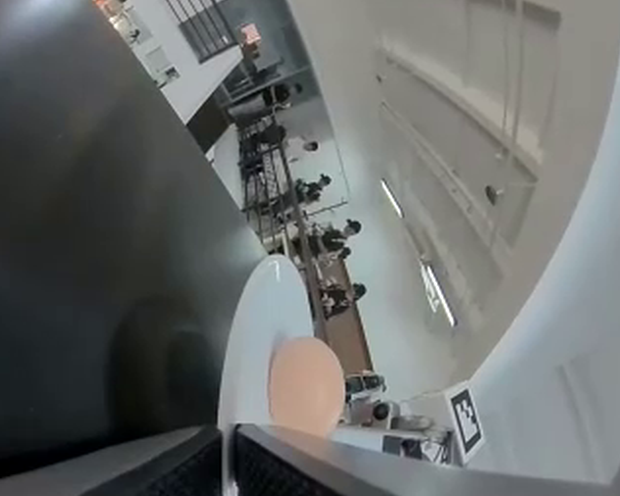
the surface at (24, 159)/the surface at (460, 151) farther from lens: surface at (460, 151)
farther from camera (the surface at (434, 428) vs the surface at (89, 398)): surface at (434, 428)
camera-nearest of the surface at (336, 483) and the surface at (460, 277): surface at (336, 483)
